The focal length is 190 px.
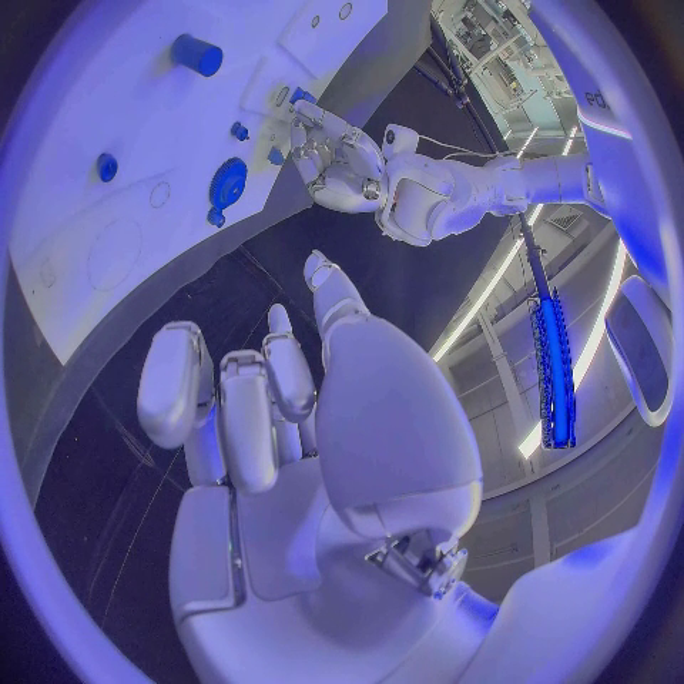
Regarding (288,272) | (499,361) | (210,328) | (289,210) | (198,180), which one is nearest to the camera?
(198,180)

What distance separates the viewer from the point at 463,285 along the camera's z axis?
1.171 meters

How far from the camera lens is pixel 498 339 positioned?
204.3 centimetres

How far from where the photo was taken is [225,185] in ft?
0.615

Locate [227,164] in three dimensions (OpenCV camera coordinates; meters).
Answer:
(-0.133, -0.174, 0.175)

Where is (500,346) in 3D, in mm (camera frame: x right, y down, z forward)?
(2124, 53, 1949)

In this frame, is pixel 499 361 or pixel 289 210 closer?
pixel 289 210

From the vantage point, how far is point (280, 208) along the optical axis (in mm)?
467

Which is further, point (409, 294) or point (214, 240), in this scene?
point (409, 294)

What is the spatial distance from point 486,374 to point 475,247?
73.24 inches

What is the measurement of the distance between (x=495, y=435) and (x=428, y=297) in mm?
2159

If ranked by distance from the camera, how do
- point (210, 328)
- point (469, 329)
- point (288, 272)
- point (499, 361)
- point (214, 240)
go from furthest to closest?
point (469, 329), point (499, 361), point (288, 272), point (210, 328), point (214, 240)

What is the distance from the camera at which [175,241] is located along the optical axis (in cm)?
18.0

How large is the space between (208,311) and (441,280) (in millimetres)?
1334

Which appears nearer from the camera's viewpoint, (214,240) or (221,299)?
(214,240)

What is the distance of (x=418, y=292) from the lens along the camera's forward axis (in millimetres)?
1162

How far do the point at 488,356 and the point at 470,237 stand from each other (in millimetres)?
1927

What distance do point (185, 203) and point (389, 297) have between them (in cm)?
110.7

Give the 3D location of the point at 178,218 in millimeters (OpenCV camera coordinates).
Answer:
(-183, -115, 162)

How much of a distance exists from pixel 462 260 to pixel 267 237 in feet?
4.013

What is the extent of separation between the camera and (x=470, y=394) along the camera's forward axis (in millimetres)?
2349

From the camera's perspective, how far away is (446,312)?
4.061 feet

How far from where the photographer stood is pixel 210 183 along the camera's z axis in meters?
0.175
